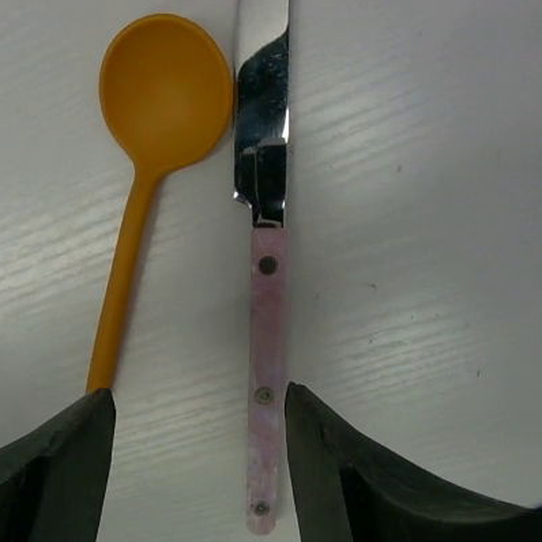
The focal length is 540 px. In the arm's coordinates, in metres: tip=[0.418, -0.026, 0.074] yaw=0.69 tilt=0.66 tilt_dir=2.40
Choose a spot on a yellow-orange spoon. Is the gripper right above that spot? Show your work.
Yellow-orange spoon: pixel (165, 74)
Spot straight below the gripper: (217, 351)
Gap right in the image ≈ -0.012 m
Gap up in the image ≈ 0.090 m
Image right, in the arm's axes = (cos(yaw), sin(yaw)) = (cos(0.69), sin(0.69)) = (0.771, 0.637)
Image up, in the arm's axes = (-sin(yaw), cos(yaw)) = (-0.637, 0.771)
Move = gap right × image right + gap up × image up = -0.012 × (0.771, 0.637) + 0.090 × (-0.637, 0.771) = (-0.067, 0.062) m
New position = tip + move = (0.418, -0.026) + (-0.067, 0.062) = (0.351, 0.036) m
Distance to move = √((-0.067)² + 0.062²) = 0.091 m
Lined up (within 0.02 m)? 0.091 ≥ 0.02, so no
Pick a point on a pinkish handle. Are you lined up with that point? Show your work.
Pinkish handle: pixel (267, 384)
Spot straight below the gripper: (217, 351)
Gap right in the image ≈ 0.018 m
Gap up in the image ≈ -0.011 m
Image right, in the arm's axes = (cos(yaw), sin(yaw)) = (cos(0.69), sin(0.69)) = (0.771, 0.637)
Image up, in the arm's axes = (-sin(yaw), cos(yaw)) = (-0.637, 0.771)
Move = gap right × image right + gap up × image up = 0.018 × (0.771, 0.637) + (-0.011) × (-0.637, 0.771) = (0.021, 0.003) m
New position = tip + move = (0.418, -0.026) + (0.021, 0.003) = (0.439, -0.023) m
Distance to move = √(0.021² + 0.003²) = 0.021 m
Lined up (within 0.02 m)? 0.021 ≥ 0.02, so no
